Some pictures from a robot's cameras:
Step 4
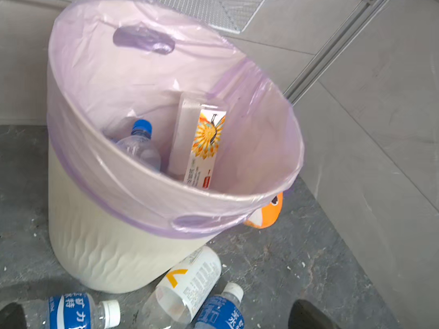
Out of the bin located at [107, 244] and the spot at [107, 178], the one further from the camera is the bin located at [107, 244].
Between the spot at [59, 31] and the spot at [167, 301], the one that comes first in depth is the spot at [59, 31].
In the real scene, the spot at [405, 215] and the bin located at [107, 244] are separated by 0.72 m, point to point.
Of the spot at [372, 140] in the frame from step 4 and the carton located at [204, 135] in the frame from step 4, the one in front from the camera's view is the carton located at [204, 135] in the frame from step 4.
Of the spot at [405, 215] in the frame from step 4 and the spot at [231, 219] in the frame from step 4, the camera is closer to the spot at [231, 219] in the frame from step 4.
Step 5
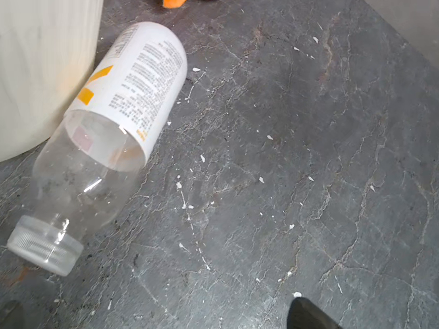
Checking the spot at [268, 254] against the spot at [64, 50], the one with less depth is the spot at [64, 50].
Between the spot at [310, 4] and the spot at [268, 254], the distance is 0.37 m.
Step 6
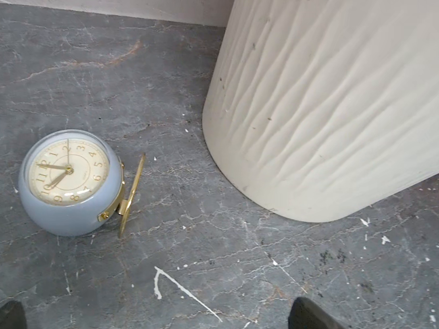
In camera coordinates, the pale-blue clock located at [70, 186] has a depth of 0.20 m.
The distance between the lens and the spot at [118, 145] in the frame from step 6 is 0.29 m.
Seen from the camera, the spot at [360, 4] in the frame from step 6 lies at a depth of 0.16 m.
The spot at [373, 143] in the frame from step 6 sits 0.21 m from the camera.
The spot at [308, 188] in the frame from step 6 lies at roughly 0.26 m from the camera.
